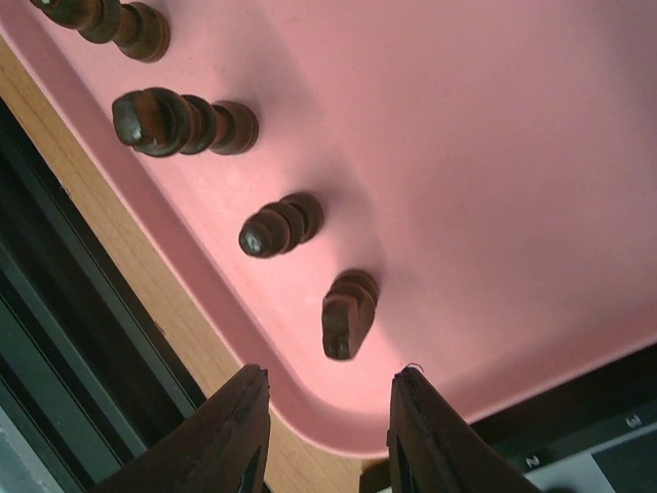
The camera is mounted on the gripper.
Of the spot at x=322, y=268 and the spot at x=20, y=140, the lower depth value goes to the spot at x=322, y=268.
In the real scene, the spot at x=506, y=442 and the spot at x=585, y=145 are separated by 9.5 centimeters, point to point.
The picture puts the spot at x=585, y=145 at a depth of 11.6 centimeters.
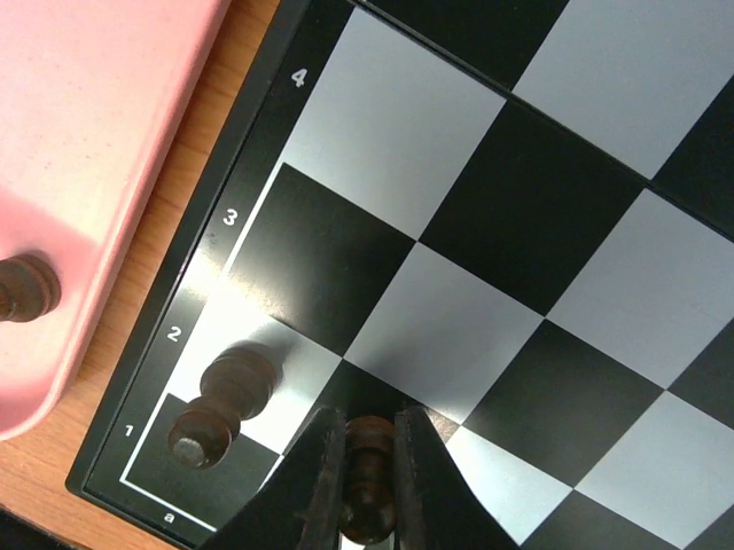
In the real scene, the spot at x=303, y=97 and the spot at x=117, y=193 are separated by 5.5 centimeters, point to point.
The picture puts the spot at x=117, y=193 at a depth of 10.9 centimeters.
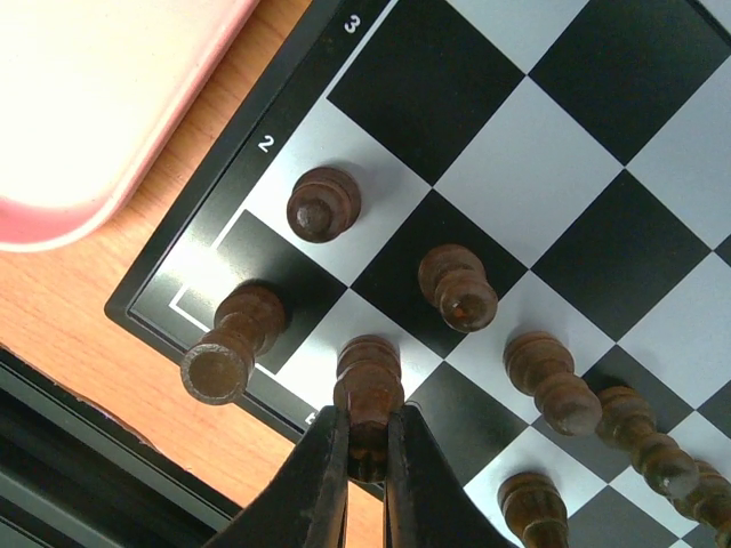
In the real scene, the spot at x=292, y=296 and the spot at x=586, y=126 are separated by 8.0 centimeters, point to point.
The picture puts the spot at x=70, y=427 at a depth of 16.7 centimeters.
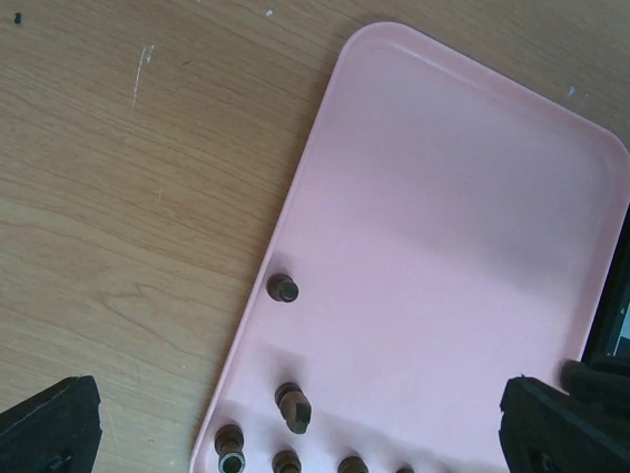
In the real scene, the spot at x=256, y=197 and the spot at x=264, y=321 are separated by 7.2 centimeters, point to point.
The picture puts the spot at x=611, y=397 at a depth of 17.7 centimeters.
